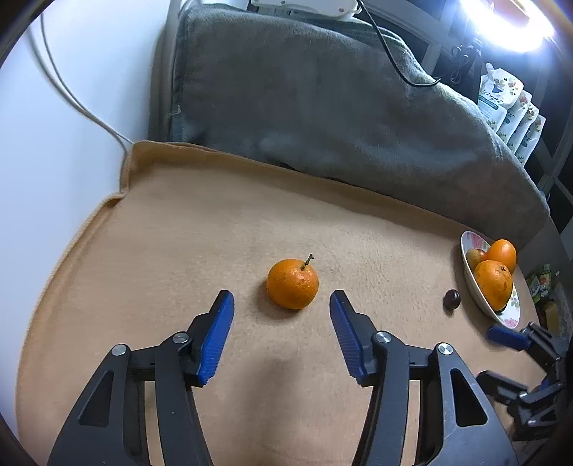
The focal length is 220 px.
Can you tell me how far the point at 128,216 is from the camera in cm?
16.4

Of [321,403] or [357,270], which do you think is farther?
[357,270]

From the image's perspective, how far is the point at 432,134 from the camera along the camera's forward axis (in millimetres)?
194

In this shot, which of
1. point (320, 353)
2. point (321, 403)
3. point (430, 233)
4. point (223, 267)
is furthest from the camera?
point (430, 233)

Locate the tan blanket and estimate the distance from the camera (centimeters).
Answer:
(179, 251), 15.8 centimeters

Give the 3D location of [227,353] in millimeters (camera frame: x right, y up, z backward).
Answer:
(-34, -71, -119)

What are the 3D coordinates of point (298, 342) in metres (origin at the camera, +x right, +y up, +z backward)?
(0.010, -0.069, -0.136)

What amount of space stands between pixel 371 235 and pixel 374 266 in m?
0.042

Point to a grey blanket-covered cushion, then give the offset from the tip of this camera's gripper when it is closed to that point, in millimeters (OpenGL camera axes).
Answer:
(322, 100), offset (41, 174, -60)

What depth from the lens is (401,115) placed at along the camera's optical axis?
0.608ft

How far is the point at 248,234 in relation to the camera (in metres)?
0.186

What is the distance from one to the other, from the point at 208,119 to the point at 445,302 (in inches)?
13.12

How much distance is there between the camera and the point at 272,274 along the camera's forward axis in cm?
14.5

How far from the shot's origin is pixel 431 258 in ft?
0.756

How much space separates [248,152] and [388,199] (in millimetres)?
182

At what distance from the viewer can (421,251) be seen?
9.17 inches

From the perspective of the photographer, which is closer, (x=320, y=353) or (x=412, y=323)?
(x=320, y=353)

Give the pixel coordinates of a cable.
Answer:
(89,114)

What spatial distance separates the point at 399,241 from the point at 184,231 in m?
0.227

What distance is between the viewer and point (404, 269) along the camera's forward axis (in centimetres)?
20.7

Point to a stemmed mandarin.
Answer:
[293,283]
